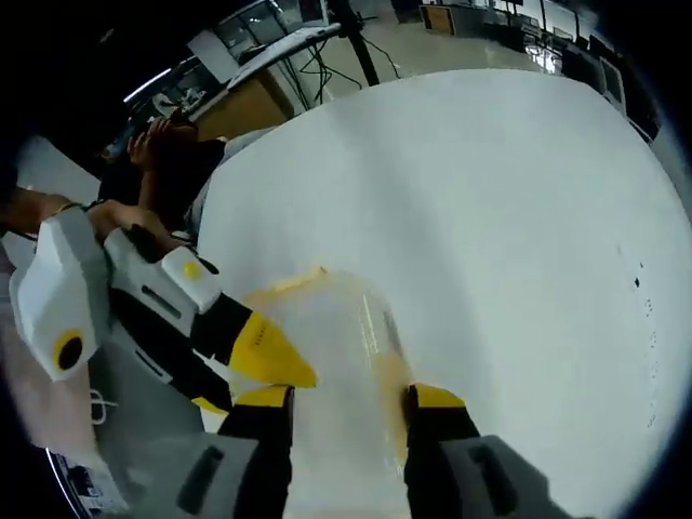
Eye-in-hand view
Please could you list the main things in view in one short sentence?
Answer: There are yellow-tipped grippers, a clear object, a white table, a person, black cables and some background furniture.
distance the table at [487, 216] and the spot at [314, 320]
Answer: About 19.7 cm apart.
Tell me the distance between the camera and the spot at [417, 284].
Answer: Its depth is about 19.2 cm.
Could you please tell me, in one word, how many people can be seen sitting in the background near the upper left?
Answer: One
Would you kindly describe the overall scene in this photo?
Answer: A wide-angle view looks across a white tabletop, with black, grey and yellow gripper jaws around a clear, see-through object at the bottom. Another white, black and yellow gripper reaches in from the left, where a person in dark clothing is sitting. Behind the table there are cables, other furniture and a pale floor.
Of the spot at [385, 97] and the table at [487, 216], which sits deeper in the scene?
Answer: The spot at [385, 97], it's more distant.
